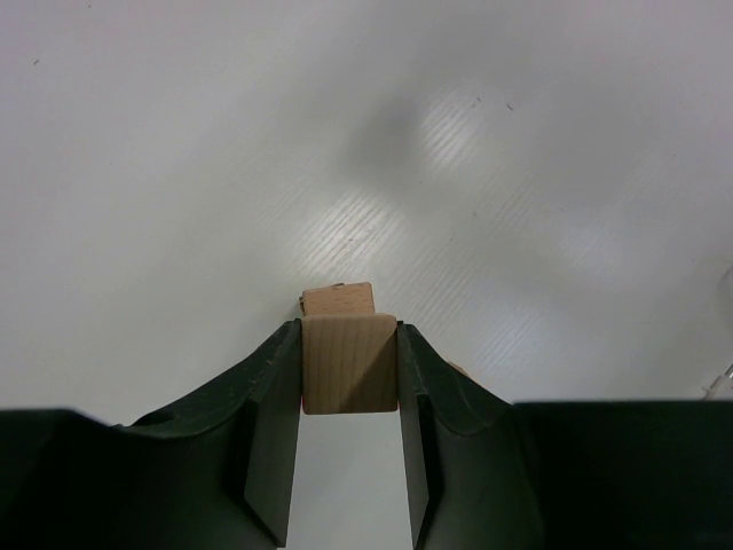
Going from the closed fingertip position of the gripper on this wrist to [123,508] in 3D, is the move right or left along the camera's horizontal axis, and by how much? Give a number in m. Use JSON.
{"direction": "left", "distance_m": 0.019}

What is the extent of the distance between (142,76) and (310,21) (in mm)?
131

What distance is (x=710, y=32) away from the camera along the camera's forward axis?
0.381 m

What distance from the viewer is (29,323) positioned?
31.0 cm

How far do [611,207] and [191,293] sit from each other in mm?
337

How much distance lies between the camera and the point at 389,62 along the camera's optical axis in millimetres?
346

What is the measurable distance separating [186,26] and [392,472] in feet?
1.202

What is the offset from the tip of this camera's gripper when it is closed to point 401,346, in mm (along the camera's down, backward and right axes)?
(2, 22, 15)

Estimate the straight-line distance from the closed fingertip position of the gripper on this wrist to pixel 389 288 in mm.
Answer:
195

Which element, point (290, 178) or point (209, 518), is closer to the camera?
point (209, 518)

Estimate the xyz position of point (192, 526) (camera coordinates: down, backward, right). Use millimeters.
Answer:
(35, -62, -25)

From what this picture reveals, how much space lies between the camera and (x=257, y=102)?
1.094ft

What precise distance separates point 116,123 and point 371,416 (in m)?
0.285

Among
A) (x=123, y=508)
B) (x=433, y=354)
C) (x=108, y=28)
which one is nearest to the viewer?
(x=123, y=508)

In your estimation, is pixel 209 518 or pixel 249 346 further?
pixel 249 346

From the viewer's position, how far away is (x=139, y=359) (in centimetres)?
31.9

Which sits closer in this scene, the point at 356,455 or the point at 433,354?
the point at 433,354

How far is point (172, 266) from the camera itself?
32.3 centimetres

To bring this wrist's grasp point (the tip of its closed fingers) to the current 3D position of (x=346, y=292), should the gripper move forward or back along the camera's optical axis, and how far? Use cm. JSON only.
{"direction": "forward", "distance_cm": 3.8}

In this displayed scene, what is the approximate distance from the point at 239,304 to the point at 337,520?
0.580ft

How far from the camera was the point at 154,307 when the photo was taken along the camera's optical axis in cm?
32.1

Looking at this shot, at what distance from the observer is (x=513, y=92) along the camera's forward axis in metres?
0.358

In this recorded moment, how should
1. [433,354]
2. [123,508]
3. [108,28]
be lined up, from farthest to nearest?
[108,28]
[433,354]
[123,508]

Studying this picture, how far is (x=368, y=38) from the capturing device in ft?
1.131

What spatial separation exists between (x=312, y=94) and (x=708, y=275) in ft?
1.178

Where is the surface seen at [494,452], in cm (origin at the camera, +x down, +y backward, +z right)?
(1.8, -4.5, 1.2)

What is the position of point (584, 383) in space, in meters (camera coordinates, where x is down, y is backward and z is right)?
(0.087, -0.359, 0.172)
